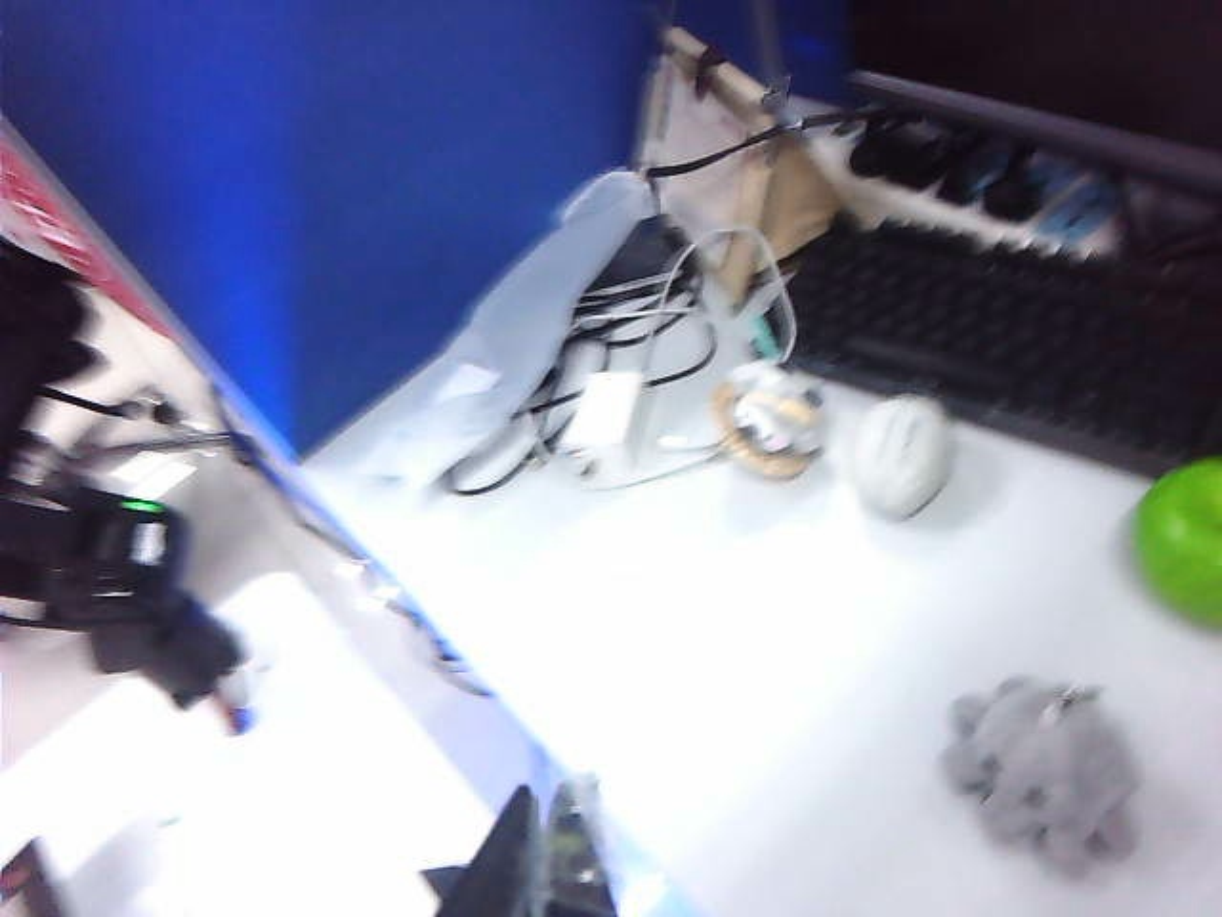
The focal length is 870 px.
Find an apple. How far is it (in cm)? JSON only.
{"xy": [1180, 507], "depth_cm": 41.3}
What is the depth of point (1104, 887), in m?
0.380
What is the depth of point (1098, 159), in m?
0.492
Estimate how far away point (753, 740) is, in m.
0.465
